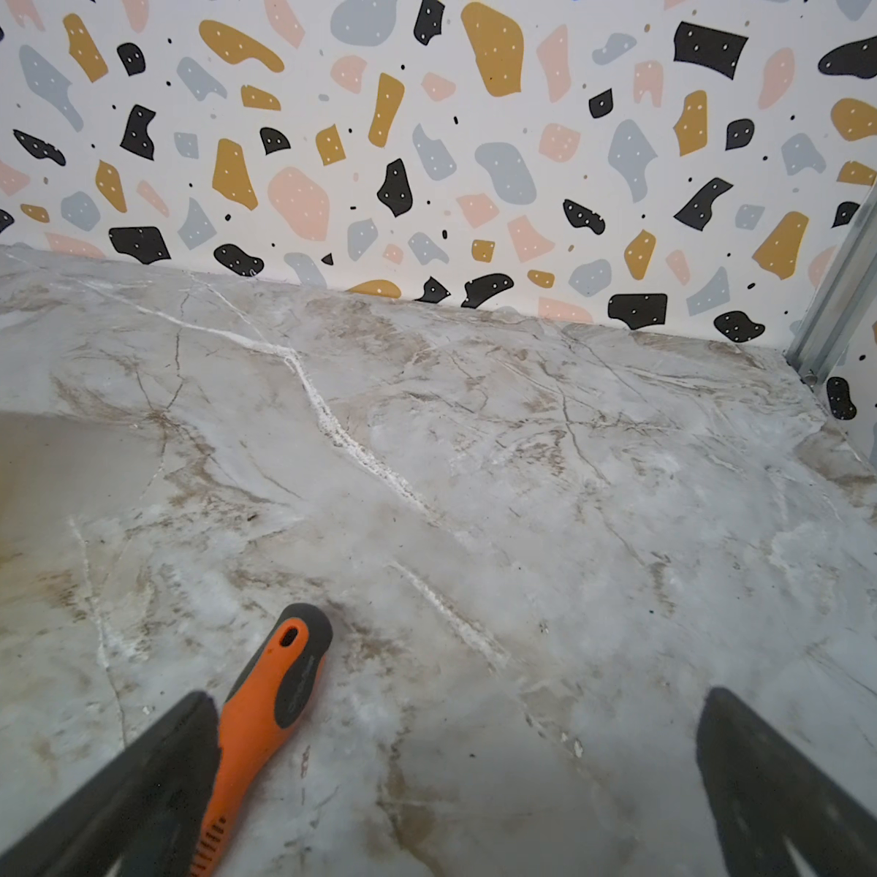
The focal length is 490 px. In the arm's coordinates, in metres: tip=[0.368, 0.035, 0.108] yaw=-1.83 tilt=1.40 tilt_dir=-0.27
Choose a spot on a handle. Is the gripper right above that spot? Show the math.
Handle: pixel (262, 713)
Going straight down, the gripper lands: below the image
Error right in the image ≈ -0.057 m
Error up in the image ≈ 0.034 m
Image right, in the arm's axes = (cos(yaw), sin(yaw)) = (cos(-1.83), sin(-1.83)) = (-0.256, -0.967)
Image up, in the arm's axes = (-sin(yaw), cos(yaw)) = (0.967, -0.256)
Move = error right × image right + error up × image up = -0.057 × (-0.256, -0.967) + 0.034 × (0.967, -0.256) = (0.047, 0.046) m
Target = tip + move = (0.368, 0.035) + (0.047, 0.046) = (0.415, 0.081) m
Distance to move = √(0.047² + 0.046²) = 0.066 m
Lined up (within 0.02 m)? 0.066 ≥ 0.02, so no
